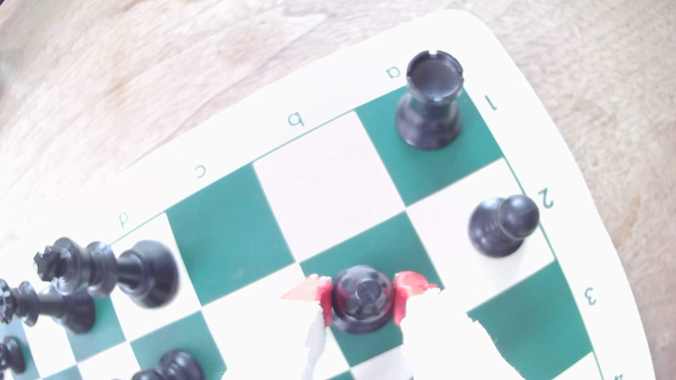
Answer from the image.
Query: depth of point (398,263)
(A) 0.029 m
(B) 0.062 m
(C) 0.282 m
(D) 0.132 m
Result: D
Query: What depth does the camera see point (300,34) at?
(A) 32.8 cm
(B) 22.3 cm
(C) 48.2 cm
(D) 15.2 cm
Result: D
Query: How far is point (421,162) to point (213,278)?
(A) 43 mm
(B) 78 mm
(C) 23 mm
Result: B
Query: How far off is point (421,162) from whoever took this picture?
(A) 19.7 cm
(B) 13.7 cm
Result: B
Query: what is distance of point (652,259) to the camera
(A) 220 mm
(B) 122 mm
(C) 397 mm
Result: B
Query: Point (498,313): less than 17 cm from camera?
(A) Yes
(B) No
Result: A
